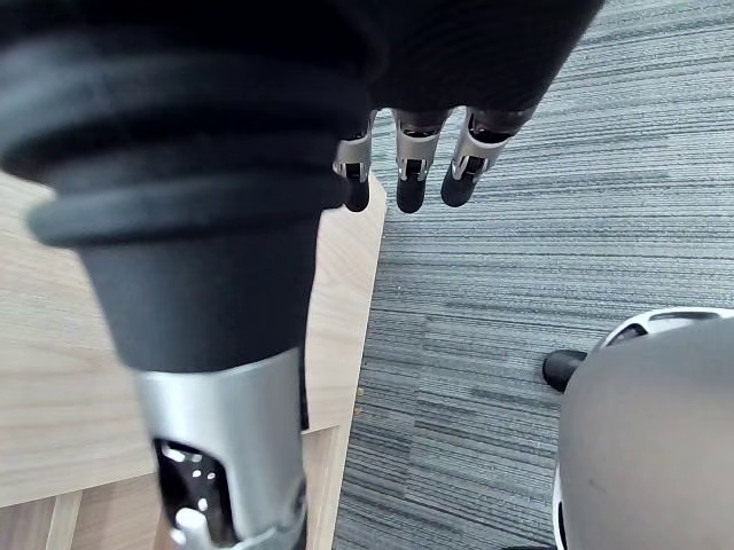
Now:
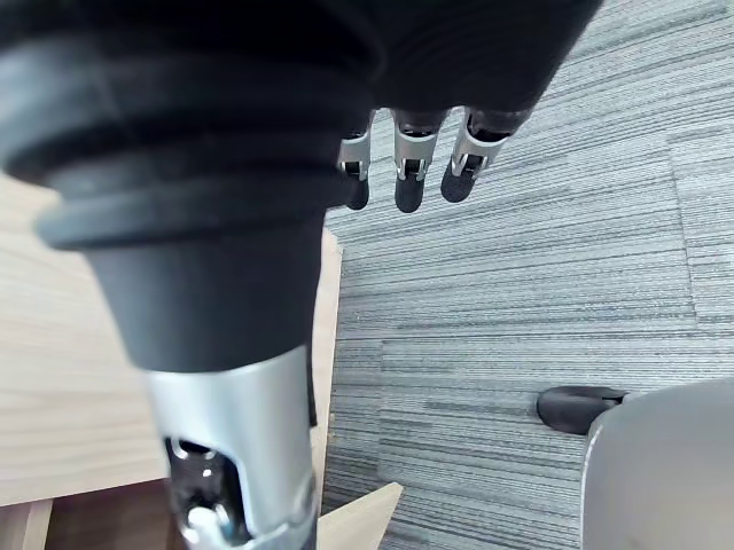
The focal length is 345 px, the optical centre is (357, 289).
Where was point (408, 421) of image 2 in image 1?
[450, 406]
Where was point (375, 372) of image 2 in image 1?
[416, 350]
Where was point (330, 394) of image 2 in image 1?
[360, 367]
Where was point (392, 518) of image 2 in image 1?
[423, 504]
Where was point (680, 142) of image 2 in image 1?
out of view
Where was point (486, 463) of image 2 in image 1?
[537, 459]
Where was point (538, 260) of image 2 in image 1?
[623, 249]
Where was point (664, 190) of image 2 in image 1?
out of view
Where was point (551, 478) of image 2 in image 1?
hidden
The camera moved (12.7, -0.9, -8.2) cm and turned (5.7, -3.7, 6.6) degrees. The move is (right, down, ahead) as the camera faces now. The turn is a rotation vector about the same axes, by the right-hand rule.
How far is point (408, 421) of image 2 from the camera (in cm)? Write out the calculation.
In image 1: (450, 406)
Lens distortion: small
Without the rotation = (450, 406) rotated by (-5.7, 3.7, -6.6) degrees = (494, 435)
Disparity in x = 494 - 408 = 86 px
Pixels from centre = 494 - 357 = 137 px
Depth = (focal length × move right - pixels from centre × move ahead) / disparity = (345 × 12.7 - 137 × (-8.2)) / 86 = (4381.5 - (-1123.4)) / 86 = 5504.9 / 86 = 64.0 cm
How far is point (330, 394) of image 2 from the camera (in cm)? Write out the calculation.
In image 1: (360, 367)
Lens distortion: small
Without the rotation = (360, 367) rotated by (-5.7, 3.7, -6.6) degrees = (394, 402)
Disparity in x = 394 - 330 = 64 px
Pixels from centre = 394 - 357 = 37 px
Depth = (focal length × move right - pixels from centre × move ahead) / disparity = (345 × 12.7 - 37 × (-8.2)) / 64 = (4381.5 - (-303.4)) / 64 = 4684.9 / 64 = 73.2 cm
